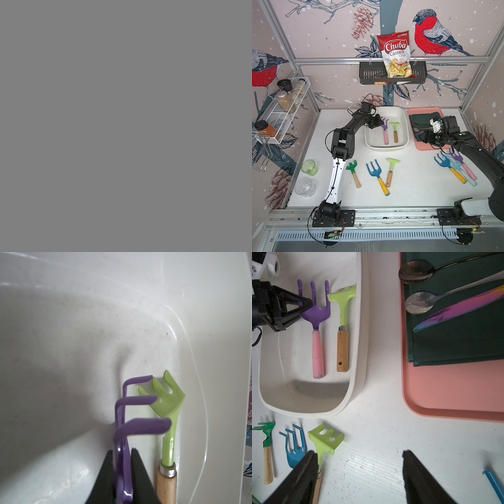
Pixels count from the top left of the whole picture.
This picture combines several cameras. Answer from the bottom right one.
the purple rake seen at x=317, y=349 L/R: Left.
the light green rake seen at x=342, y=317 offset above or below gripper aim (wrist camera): 58 mm up.
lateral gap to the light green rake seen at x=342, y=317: 34 mm left.
